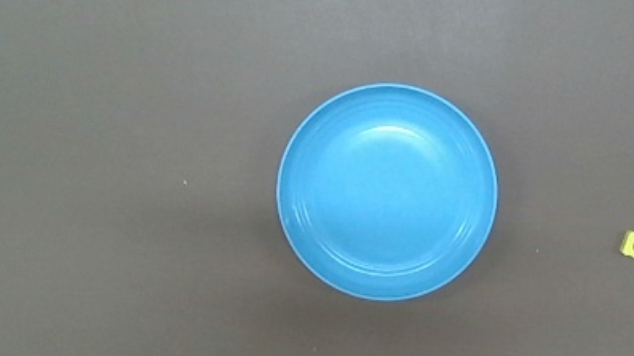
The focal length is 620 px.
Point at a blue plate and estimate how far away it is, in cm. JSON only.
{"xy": [387, 193], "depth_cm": 57.2}
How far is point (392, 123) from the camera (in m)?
0.562
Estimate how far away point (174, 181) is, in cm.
57.6
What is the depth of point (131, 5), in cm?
55.1
